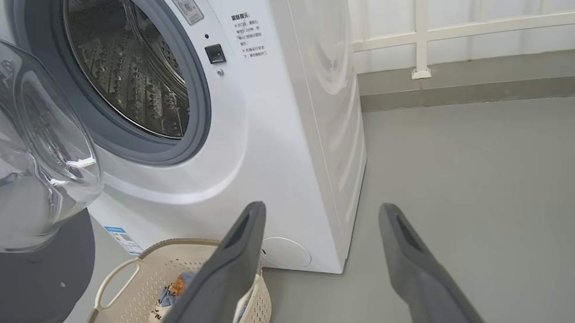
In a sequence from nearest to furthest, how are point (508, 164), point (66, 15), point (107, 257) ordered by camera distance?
point (66, 15) → point (508, 164) → point (107, 257)

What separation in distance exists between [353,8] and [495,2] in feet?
1.566

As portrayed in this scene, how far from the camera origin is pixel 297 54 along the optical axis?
1.145 feet

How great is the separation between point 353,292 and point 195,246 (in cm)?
32.0

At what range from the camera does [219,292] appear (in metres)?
0.067

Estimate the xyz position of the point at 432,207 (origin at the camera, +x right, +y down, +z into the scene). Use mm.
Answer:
(337, 107, 642)

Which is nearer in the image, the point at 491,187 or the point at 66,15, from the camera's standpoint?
the point at 66,15

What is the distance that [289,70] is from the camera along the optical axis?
337 mm

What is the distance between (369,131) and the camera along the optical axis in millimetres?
997

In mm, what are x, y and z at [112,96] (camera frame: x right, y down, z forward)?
(-340, -126, 592)

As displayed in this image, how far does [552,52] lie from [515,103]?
0.314 metres

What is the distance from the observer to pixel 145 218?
63.4 cm

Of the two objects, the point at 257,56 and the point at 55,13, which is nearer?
the point at 257,56

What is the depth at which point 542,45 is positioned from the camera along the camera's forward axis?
0.975 metres

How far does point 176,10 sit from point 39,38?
0.915 ft

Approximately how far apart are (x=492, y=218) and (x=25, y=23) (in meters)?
0.883

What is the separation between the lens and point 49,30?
474 mm

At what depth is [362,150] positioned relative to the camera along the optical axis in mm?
788

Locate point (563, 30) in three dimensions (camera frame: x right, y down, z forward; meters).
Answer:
(0.983, -0.471, 0.923)

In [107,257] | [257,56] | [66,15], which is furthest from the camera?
[107,257]

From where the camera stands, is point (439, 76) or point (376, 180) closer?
point (376, 180)

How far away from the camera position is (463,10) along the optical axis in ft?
3.097

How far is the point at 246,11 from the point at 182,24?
9.6cm
